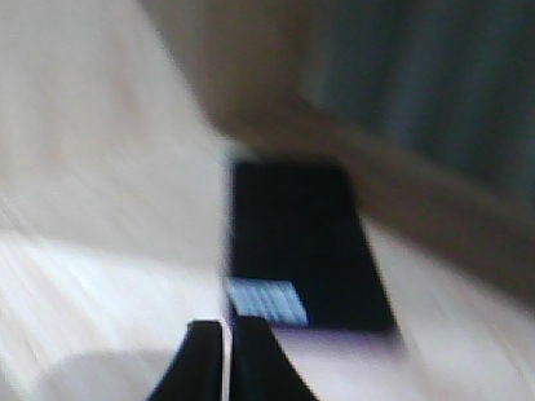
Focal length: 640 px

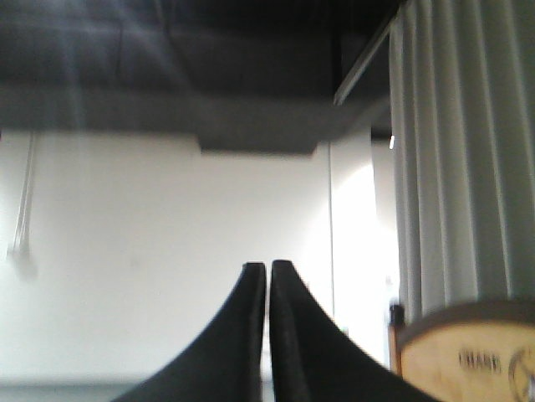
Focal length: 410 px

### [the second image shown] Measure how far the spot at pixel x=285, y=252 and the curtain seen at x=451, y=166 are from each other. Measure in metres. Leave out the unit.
1.667

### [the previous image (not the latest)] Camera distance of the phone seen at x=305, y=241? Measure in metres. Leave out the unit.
0.338

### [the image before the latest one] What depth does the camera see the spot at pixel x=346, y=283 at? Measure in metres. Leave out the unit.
0.310

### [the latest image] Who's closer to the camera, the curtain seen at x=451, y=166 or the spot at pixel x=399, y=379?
spot at pixel x=399, y=379

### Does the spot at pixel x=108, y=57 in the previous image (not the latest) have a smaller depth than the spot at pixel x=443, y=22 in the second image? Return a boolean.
true

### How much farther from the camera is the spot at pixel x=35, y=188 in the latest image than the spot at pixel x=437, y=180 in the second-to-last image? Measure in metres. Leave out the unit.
2.341

